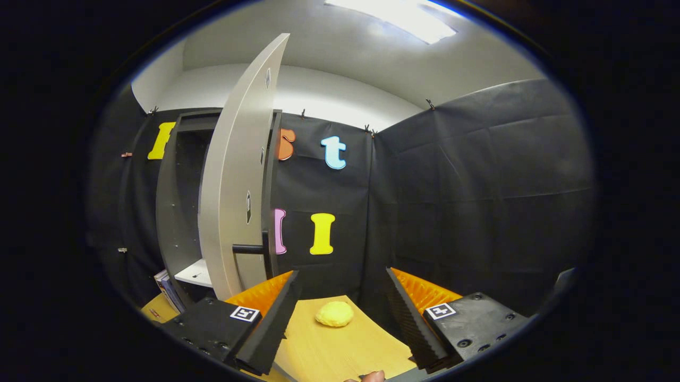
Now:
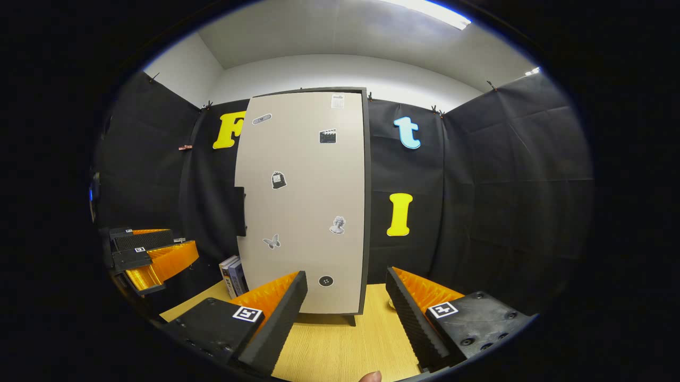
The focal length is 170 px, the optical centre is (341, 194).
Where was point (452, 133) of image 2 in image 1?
[381, 154]
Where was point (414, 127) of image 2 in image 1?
[342, 147]
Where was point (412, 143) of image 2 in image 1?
[337, 163]
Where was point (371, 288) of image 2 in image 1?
[301, 304]
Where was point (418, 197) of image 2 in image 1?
[341, 217]
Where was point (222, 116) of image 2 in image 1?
[161, 125]
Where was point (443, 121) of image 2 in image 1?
[374, 141]
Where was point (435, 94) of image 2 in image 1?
[373, 112]
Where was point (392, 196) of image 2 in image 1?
[313, 216]
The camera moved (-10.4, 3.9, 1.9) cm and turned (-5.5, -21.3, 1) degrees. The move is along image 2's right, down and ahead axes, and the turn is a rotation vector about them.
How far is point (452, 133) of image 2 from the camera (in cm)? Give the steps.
Same point in image 1: (381, 154)
Lens distortion: too large to triangulate
Depth by eye ≈ 99.0 cm
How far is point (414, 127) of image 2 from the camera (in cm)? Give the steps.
Same point in image 1: (342, 147)
Lens distortion: too large to triangulate
Depth by eye ≈ 108.1 cm
